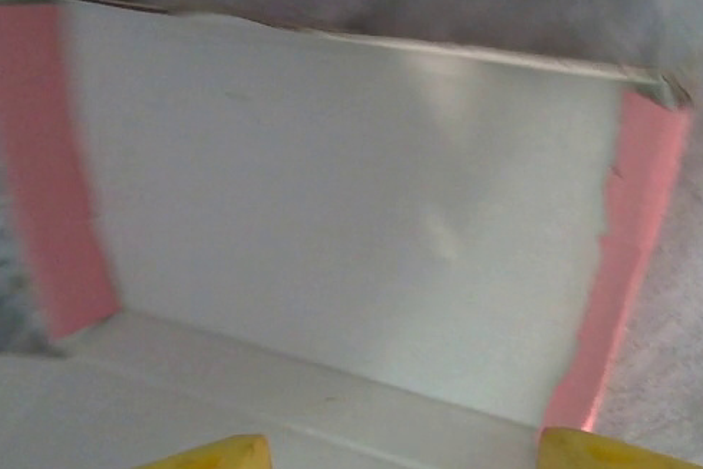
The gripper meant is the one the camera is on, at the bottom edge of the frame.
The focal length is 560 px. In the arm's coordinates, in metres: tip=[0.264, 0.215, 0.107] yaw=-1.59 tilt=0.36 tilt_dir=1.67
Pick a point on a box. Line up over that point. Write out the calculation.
Box: pixel (355, 248)
Going straight down, the gripper lands at: (510, 226)
Error right in the picture ≈ -0.053 m
Error up in the picture ≈ -0.015 m
Picture right, in the arm's axes = (cos(yaw), sin(yaw)) = (cos(-1.59), sin(-1.59)) = (-0.019, -1.000)
Picture up, in the arm's axes = (-sin(yaw), cos(yaw)) = (1.000, -0.019)
Move = error right × picture right + error up × picture up = -0.053 × (-0.019, -1.000) + (-0.015) × (1.000, -0.019) = (-0.014, 0.053) m
Target = tip + move = (0.264, 0.215) + (-0.014, 0.053) = (0.250, 0.268) m
Length of the move = √((-0.014)² + 0.053²) = 0.055 m
Lined up already (within 0.02 m)? 0.055 ≥ 0.02, so no
